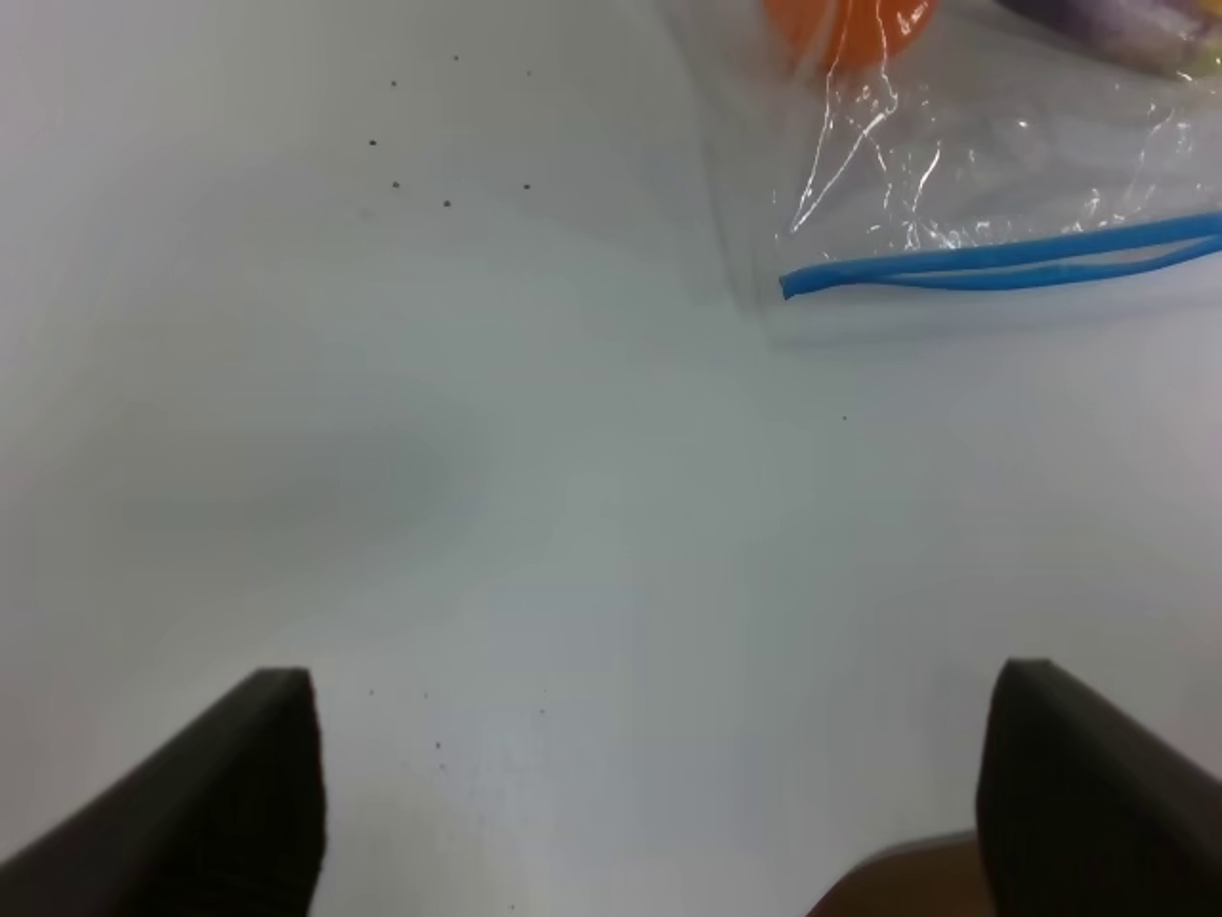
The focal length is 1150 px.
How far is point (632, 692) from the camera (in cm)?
35.0
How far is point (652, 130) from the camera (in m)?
0.487
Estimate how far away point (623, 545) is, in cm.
38.2
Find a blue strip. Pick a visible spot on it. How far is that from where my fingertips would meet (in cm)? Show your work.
Where the fingertips would meet: at (653, 748), depth ≈ 12.4 cm
Blue strip: at (892, 268), depth ≈ 44.8 cm
Forward = object depth - fingertip depth = 44.8 - 12.4 = 32.4 cm
Right of the fingertips ≈ 10.1 cm
Down from the fingertips ≈ -10.6 cm
Distance = √(forward² + right² + down²) = √(32.4² + 10.1² + (-10.6)²) = 35.6 cm
